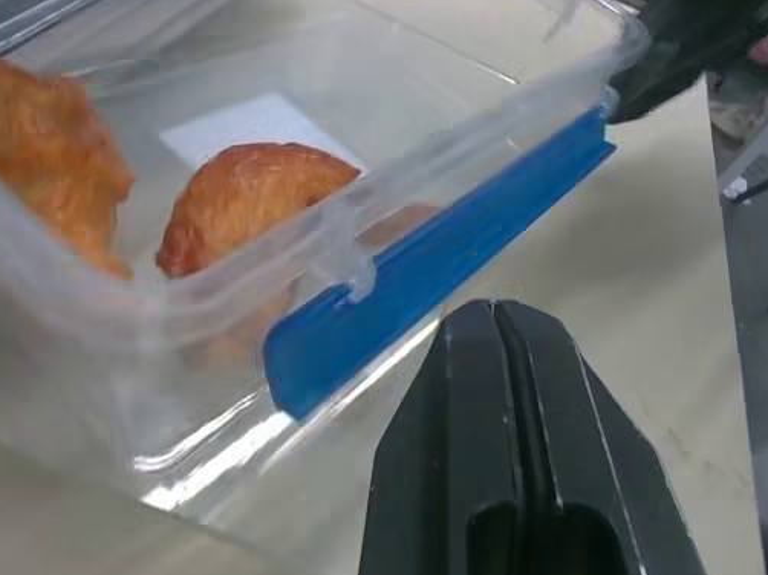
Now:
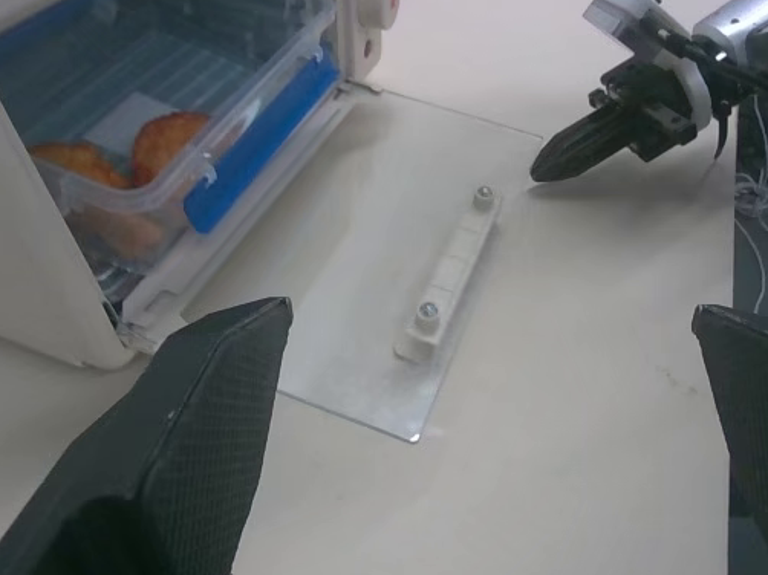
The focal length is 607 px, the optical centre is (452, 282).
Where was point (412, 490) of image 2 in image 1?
out of view
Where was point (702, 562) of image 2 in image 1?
out of view
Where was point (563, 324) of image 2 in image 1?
hidden
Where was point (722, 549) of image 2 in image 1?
out of view
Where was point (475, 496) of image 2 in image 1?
out of view
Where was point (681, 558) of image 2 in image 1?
out of view
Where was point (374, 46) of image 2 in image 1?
out of view
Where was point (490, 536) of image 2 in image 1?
out of view
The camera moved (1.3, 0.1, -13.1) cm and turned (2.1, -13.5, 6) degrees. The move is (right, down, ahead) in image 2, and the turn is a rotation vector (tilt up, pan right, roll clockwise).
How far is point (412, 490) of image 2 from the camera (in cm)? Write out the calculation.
Same point in image 1: out of view, so can't triangulate
Depth by eye ≈ 27.2 cm
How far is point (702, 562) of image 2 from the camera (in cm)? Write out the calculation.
Same point in image 1: out of view, so can't triangulate
Depth by eye ≈ 26.0 cm
